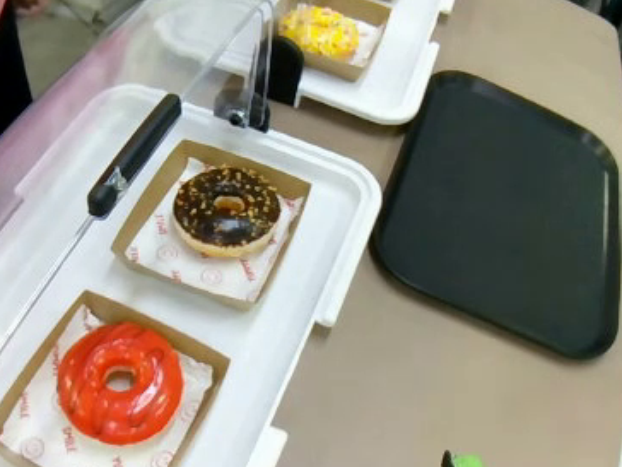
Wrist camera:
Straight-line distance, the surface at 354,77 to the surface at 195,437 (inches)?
17.4 inches
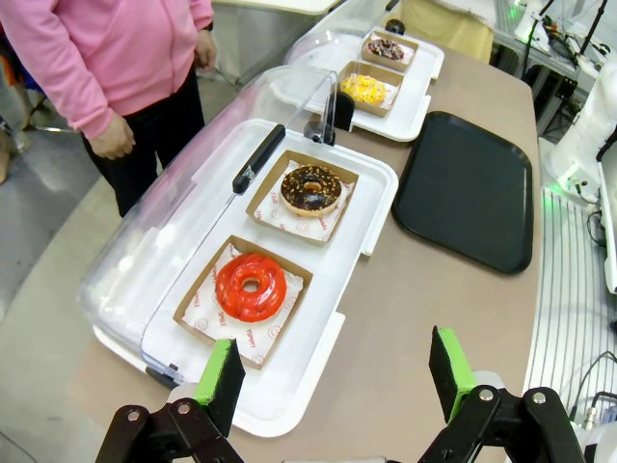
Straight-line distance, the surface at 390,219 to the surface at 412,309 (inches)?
6.0 inches
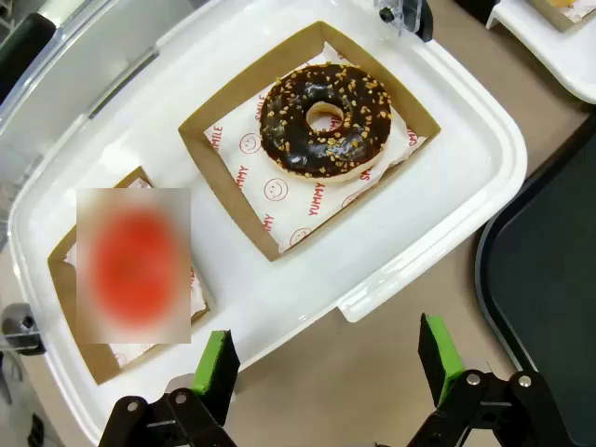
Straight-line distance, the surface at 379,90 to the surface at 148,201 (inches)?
7.6 inches
